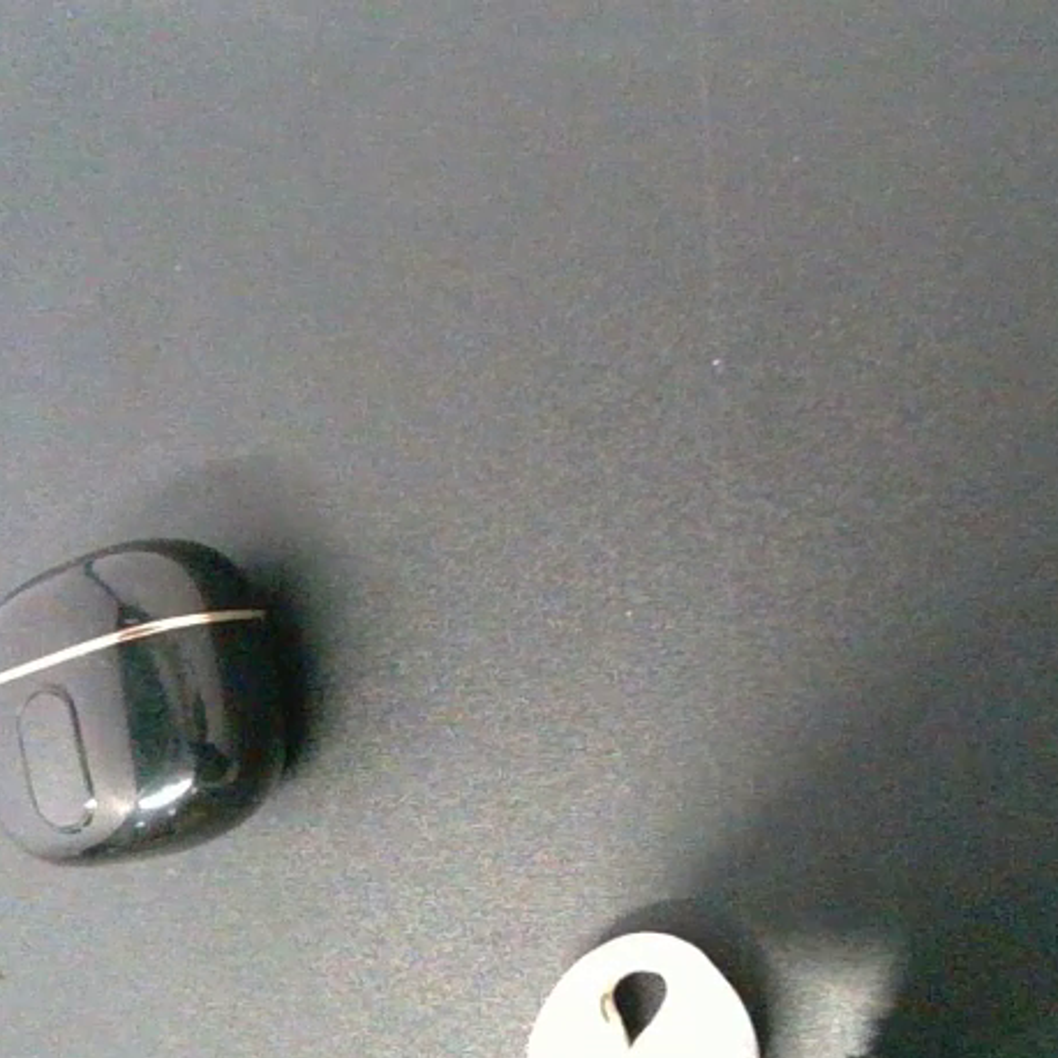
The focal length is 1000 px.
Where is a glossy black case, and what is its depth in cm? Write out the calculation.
Position in the image: (123, 687)
Edges: (103, 550), (150, 849)
Apparent size = sqrt((150 - 103)**2 + (849 - 550)**2) = 303 px
Actual size ~ 4.3 cm
Distance from the camera = focal length * actual size / apparent size = 1000 * 4.3 / 303 = 14.2 cm
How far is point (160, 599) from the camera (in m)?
0.136
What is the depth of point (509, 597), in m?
0.131
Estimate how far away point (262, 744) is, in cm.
13.8
